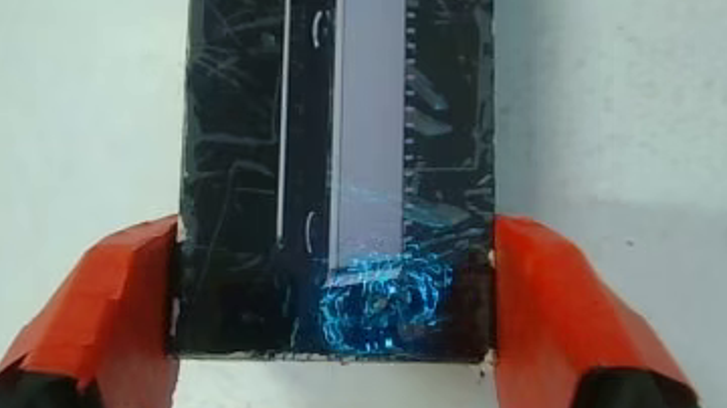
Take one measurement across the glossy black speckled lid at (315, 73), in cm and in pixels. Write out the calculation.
Actual span: about 5.7 cm
Edge pixels: (186, 73), (493, 73)
Span in the image = 493 - 186 = 307 px
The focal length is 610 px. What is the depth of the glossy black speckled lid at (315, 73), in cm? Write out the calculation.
Depth = focal length * actual span / span in the image = 610 * 5.7 / 307 = 11.3 cm
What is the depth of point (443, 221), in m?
0.11
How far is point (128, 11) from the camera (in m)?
0.17
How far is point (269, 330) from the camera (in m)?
0.11
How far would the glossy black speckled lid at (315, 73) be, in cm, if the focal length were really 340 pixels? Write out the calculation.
Depth = focal length * actual span / span in the image = 340 * 5.7 / 307 = 6.3 cm
